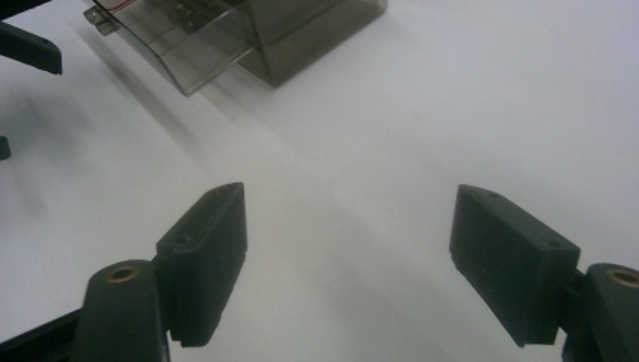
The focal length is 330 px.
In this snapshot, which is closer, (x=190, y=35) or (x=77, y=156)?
(x=190, y=35)

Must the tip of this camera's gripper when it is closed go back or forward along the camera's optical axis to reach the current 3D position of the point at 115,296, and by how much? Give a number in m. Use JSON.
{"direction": "back", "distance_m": 0.054}

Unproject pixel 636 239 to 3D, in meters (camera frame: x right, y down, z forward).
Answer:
(0.159, 0.029, 0.163)

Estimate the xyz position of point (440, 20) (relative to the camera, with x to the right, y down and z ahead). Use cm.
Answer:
(10.4, -13.7, 27.8)

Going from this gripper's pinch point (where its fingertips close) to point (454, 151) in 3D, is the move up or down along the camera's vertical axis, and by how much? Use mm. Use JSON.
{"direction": "up", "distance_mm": 25}

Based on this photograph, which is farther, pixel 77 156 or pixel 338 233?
pixel 77 156

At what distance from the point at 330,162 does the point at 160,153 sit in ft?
0.401

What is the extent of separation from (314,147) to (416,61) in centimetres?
11.1

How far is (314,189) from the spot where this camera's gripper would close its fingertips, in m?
0.089

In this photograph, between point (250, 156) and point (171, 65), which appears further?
point (250, 156)

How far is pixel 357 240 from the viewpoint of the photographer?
18.0cm

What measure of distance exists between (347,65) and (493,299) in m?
0.217

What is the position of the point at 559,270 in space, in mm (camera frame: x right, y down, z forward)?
(49, 18, 66)

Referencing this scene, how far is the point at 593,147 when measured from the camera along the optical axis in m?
0.194

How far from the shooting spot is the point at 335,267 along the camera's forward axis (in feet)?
0.568

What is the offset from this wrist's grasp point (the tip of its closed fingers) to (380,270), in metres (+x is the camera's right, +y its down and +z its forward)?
(0.023, 0.040, 0.057)

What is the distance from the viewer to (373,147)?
21.3 centimetres

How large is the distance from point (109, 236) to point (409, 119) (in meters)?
0.205

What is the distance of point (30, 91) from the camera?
0.291 meters

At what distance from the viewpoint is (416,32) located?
0.272 m

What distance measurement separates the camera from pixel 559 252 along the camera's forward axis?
0.065 metres

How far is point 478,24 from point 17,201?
1.215 feet

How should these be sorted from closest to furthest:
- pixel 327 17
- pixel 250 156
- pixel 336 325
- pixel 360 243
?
1. pixel 336 325
2. pixel 360 243
3. pixel 250 156
4. pixel 327 17

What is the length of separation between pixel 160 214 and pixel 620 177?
26.9cm

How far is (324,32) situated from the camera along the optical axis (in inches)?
10.00

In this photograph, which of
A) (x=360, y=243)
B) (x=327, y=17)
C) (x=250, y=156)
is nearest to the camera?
(x=360, y=243)

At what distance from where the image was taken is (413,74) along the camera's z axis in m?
0.245
